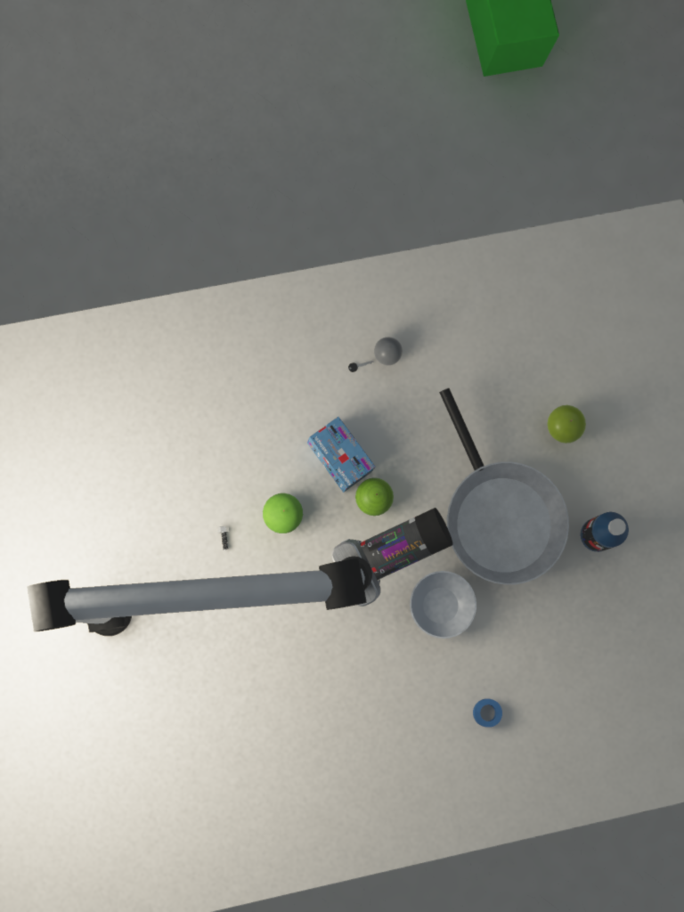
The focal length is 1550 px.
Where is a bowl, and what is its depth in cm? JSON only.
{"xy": [443, 604], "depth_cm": 301.3}
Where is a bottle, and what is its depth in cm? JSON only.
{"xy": [604, 532], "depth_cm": 293.3}
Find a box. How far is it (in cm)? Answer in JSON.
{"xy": [340, 454], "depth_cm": 296.4}
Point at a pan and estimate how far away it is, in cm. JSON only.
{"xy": [504, 516], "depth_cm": 304.9}
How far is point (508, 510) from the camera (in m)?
3.05
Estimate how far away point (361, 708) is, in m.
2.97
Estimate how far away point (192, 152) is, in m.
3.86
